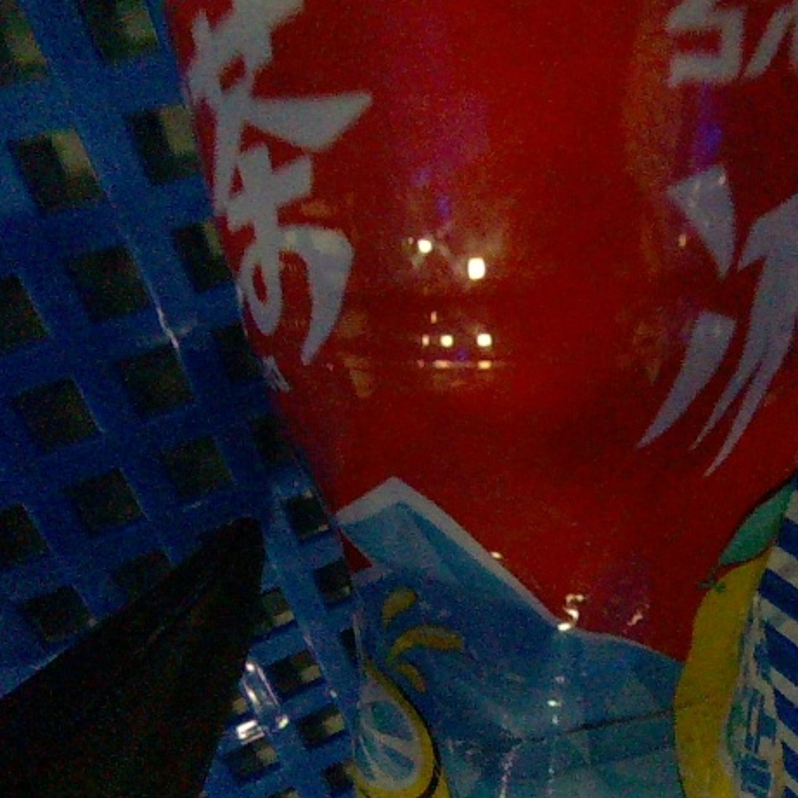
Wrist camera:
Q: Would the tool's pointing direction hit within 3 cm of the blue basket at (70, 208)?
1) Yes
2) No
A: 2) No
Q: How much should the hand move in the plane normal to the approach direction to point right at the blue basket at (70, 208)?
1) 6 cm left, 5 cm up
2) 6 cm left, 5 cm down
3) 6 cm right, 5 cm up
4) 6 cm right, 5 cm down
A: 1) 6 cm left, 5 cm up
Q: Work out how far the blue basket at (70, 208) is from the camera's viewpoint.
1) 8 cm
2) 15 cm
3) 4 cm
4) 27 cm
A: 1) 8 cm
